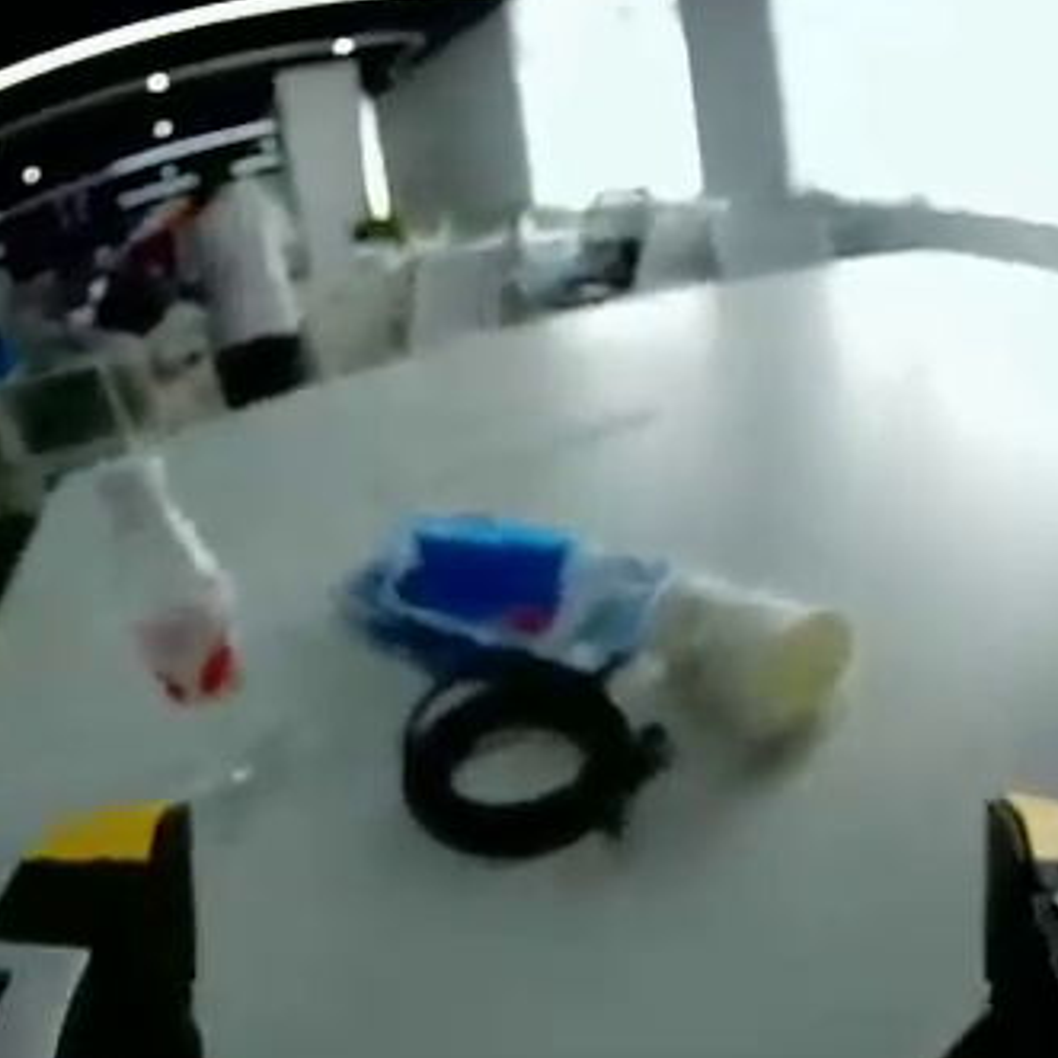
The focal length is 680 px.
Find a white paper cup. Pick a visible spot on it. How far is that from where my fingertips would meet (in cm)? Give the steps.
Where the fingertips would meet: at (569, 791), depth ≈ 12.4 cm
White paper cup: at (762, 656), depth ≈ 28.2 cm
Forward = object depth - fingertip depth = 28.2 - 12.4 = 15.8 cm
Right of the fingertips ≈ 8.0 cm
Down from the fingertips ≈ 0.5 cm
Straight-line distance = √(forward² + right² + down²) = √(15.8² + 8.0² + 0.5²) = 17.7 cm
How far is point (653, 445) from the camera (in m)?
0.64
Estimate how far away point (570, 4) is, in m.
3.28
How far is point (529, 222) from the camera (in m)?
3.41
